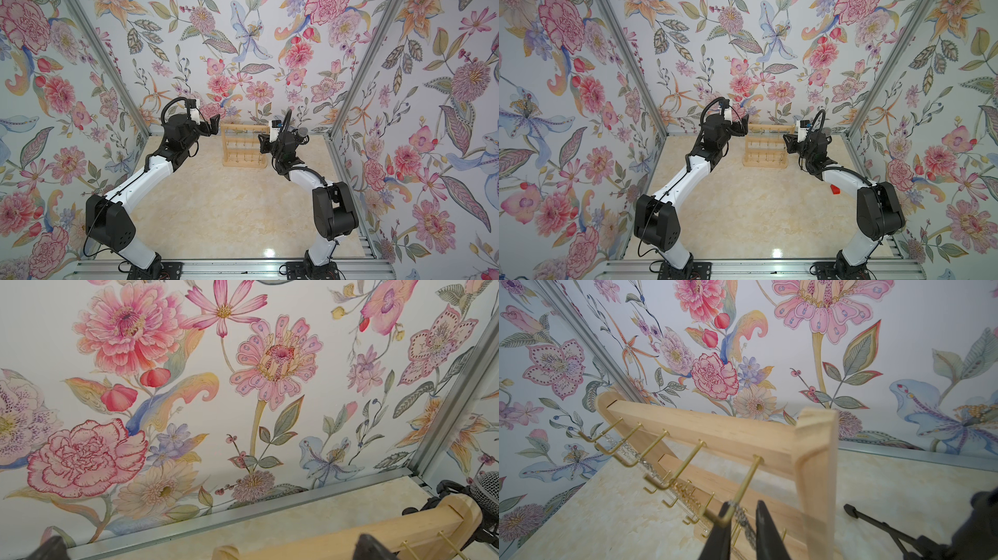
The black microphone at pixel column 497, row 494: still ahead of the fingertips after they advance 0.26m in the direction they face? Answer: no
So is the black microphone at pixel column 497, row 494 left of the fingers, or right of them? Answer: The side of the gripper that the black microphone at pixel column 497, row 494 is on is the right.
